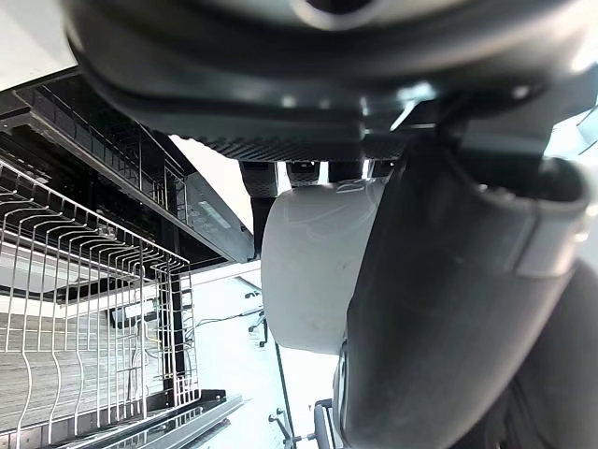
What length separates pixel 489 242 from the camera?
45 millimetres

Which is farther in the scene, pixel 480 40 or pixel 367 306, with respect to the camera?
pixel 367 306

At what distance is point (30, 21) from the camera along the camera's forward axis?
183 mm

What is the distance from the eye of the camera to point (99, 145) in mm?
319

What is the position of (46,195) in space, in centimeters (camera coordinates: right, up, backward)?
(-36.7, 5.9, -38.3)

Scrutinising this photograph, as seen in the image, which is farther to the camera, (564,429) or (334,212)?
(334,212)

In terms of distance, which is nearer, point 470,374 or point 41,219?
point 470,374

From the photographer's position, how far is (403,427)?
0.210 feet

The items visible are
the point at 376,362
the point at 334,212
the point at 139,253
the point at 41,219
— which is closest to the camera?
the point at 376,362

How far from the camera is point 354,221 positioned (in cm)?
9.2

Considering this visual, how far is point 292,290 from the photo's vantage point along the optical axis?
0.312 feet

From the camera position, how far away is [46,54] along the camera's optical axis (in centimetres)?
20.8

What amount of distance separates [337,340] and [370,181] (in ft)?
0.183

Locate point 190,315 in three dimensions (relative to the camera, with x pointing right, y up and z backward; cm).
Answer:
(-30.9, -19.6, -71.0)

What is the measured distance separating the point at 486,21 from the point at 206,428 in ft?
1.862

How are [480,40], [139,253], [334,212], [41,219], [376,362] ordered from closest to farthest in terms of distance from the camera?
[480,40] → [376,362] → [334,212] → [41,219] → [139,253]

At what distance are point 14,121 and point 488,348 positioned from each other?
1.281 ft

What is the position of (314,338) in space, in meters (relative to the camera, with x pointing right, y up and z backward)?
(0.001, -0.034, -0.096)

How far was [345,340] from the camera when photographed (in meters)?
0.086

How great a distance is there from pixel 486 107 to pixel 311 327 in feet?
0.254

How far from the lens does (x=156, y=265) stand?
0.663 meters

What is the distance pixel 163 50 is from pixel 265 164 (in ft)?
0.215

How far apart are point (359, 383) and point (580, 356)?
0.045 metres
